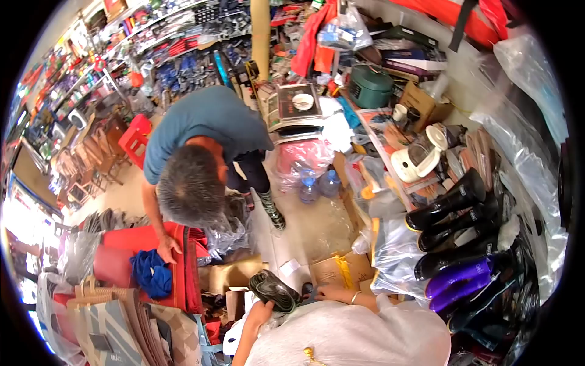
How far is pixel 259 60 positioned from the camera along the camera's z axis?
206.4cm

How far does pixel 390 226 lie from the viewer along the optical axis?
0.819 meters

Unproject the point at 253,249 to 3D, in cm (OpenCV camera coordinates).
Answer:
(-24.4, 47.3, 130.8)

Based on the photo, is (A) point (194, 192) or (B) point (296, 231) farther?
(B) point (296, 231)

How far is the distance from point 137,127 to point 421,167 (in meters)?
2.783

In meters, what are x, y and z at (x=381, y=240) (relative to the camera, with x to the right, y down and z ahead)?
(0.463, 0.273, 0.802)

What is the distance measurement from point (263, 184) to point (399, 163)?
783 millimetres

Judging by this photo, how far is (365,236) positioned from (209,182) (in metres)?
0.822

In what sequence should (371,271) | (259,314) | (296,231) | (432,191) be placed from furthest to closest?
1. (296,231)
2. (371,271)
3. (432,191)
4. (259,314)

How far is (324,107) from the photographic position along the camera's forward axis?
3.471 feet

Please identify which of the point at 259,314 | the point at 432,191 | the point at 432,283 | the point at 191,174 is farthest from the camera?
the point at 432,191

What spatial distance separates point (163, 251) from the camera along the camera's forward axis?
0.582 m

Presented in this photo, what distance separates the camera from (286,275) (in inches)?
50.23

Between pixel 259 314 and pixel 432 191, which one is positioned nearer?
pixel 259 314

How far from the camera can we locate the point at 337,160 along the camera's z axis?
48.38 inches

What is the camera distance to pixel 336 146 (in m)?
1.183

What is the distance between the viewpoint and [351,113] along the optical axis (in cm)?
109.5

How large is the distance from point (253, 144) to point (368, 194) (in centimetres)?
72.0

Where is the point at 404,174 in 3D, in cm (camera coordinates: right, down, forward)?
(54.6, -4.9, 74.5)

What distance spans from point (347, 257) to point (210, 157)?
0.872 meters

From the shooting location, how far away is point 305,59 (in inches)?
36.35

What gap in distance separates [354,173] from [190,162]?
952 millimetres

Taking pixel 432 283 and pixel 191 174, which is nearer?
pixel 191 174
